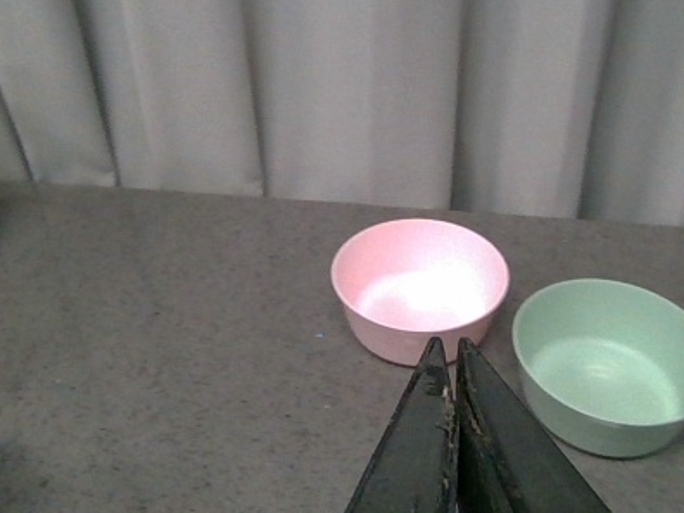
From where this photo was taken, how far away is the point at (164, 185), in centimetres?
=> It's about 64.5 cm away.
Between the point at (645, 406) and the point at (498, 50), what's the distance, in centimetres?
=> About 28.9 cm, straight-line.
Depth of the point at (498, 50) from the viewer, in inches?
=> The camera is 21.1 in from the point at (498, 50).
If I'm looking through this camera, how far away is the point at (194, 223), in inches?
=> Roughly 23.9 in.
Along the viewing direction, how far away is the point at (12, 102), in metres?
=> 0.602 m from the camera.
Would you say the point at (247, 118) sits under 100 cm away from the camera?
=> yes
